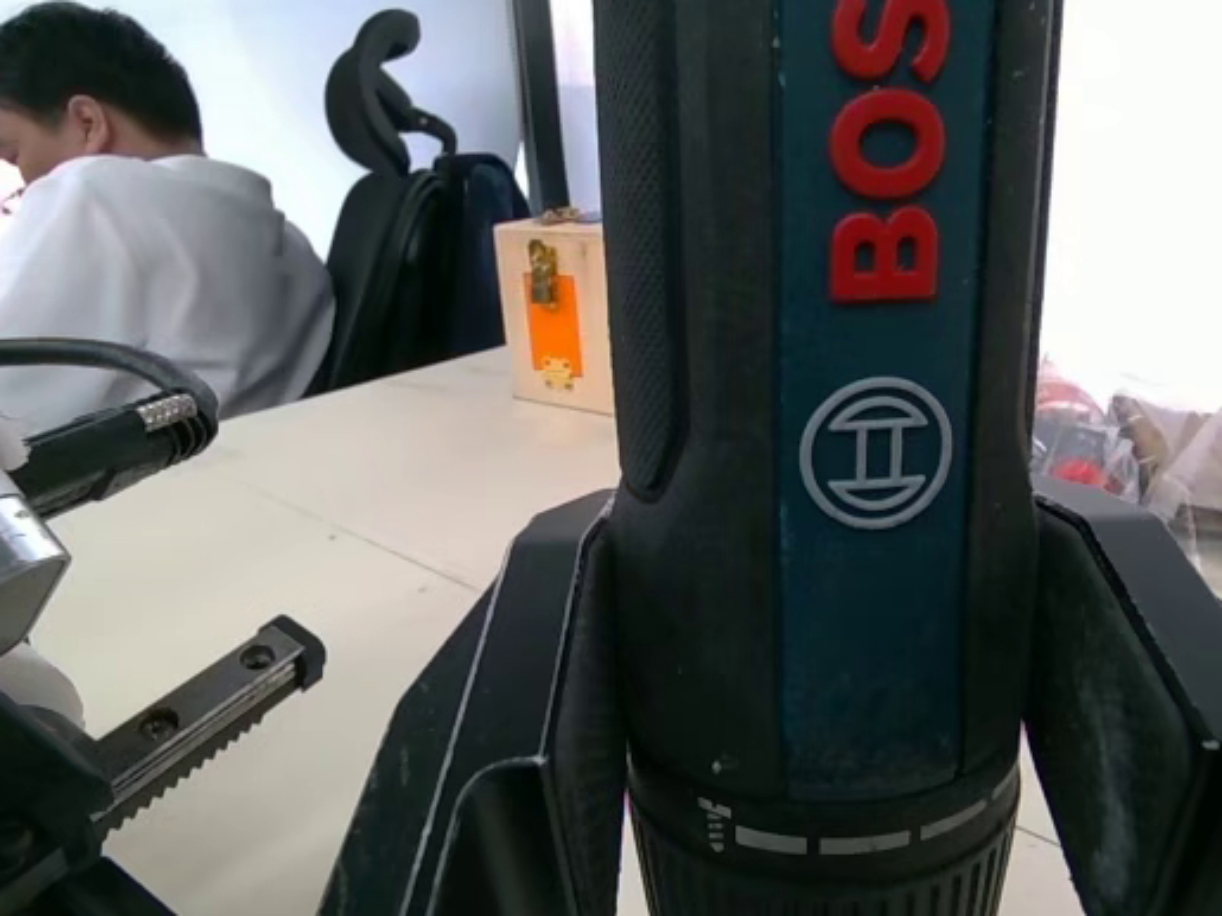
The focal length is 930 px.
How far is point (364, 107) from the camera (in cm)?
100.9
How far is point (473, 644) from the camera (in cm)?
6.9
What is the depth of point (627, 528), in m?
0.08
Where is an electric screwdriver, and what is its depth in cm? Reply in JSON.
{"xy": [826, 126], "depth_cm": 6.3}
